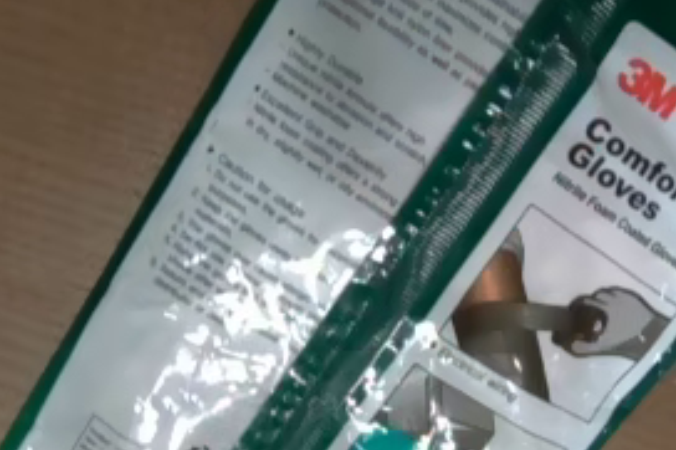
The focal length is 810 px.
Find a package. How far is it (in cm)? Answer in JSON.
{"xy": [592, 36], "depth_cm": 19.0}
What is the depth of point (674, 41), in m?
0.189
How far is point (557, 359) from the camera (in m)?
0.211
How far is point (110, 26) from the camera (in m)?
0.197
